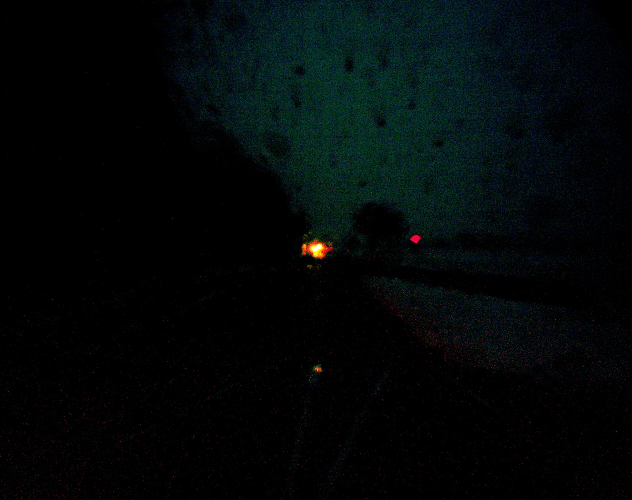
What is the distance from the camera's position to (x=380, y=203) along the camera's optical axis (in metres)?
34.0

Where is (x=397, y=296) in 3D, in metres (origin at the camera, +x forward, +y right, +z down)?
(6.97, 2.53, 1.37)

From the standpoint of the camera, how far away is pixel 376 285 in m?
9.02

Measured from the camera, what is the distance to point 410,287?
329 inches

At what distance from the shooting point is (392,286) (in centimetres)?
868

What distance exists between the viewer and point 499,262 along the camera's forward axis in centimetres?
1557

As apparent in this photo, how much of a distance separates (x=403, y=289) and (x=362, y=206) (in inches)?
1339

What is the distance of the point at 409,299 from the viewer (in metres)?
6.36

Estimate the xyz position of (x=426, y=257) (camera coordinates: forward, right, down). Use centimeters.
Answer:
(2249, 1107, 52)

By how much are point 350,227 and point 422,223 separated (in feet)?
86.3

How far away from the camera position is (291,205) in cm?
4755

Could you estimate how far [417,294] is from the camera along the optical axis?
23.1 ft

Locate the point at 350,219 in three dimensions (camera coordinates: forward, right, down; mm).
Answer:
(46367, 7071, -6799)

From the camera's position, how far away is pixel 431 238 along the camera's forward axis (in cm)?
1840
